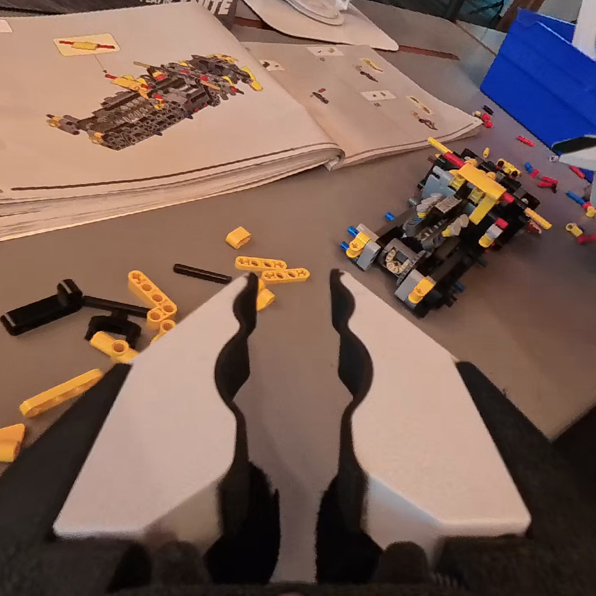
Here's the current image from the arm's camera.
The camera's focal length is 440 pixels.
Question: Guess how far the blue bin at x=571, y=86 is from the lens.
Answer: The distance from the camera to the blue bin at x=571, y=86 is 56.2 cm.

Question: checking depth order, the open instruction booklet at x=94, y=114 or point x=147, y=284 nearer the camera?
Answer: From the camera's viewpoint, the closer of the open instruction booklet at x=94, y=114 and point x=147, y=284 is point x=147, y=284.

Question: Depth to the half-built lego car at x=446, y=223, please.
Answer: The half-built lego car at x=446, y=223 is at a depth of 30.7 cm.

